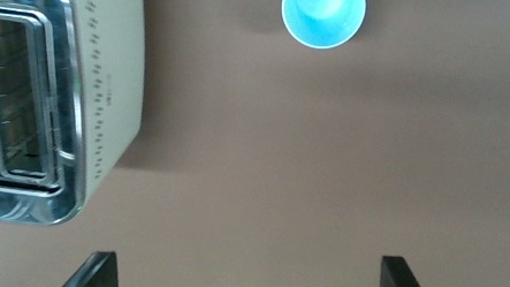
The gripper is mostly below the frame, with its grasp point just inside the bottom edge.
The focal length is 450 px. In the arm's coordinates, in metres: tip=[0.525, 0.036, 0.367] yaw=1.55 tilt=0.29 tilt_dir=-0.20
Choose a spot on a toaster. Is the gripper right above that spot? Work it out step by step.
Toaster: at (42, 2)
Where the gripper would land: (284, 47)
Offset right in the image ≈ -0.171 m
Offset up in the image ≈ 0.076 m
Image right, in the arm's axes = (cos(yaw), sin(yaw)) = (cos(1.55), sin(1.55)) = (0.021, 1.000)
Image up, in the arm's axes = (-sin(yaw), cos(yaw)) = (-1.000, 0.021)
Move = offset right · image right + offset up · image up = -0.171 · (0.021, 1.000) + 0.076 · (-1.000, 0.021) = (-0.080, -0.169) m
Target = tip + move = (0.525, 0.036) + (-0.080, -0.169) = (0.445, -0.133) m
Length of the move = √((-0.080)² + (-0.169)²) = 0.187 m
Lined up (within 0.02 m)? 0.187 ≥ 0.02, so no
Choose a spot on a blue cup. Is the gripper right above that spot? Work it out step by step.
Blue cup: at (324, 2)
Where the gripper would land: (284, 47)
Offset right in the image ≈ 0.043 m
Offset up in the image ≈ 0.053 m
Image right, in the arm's axes = (cos(yaw), sin(yaw)) = (cos(1.55), sin(1.55)) = (0.021, 1.000)
Image up, in the arm's axes = (-sin(yaw), cos(yaw)) = (-1.000, 0.021)
Move = offset right · image right + offset up · image up = 0.043 · (0.021, 1.000) + 0.053 · (-1.000, 0.021) = (-0.052, 0.044) m
Target = tip + move = (0.525, 0.036) + (-0.052, 0.044) = (0.473, 0.080) m
Length of the move = √((-0.052)² + 0.044²) = 0.068 m
Lined up (within 0.02 m)? 0.068 ≥ 0.02, so no
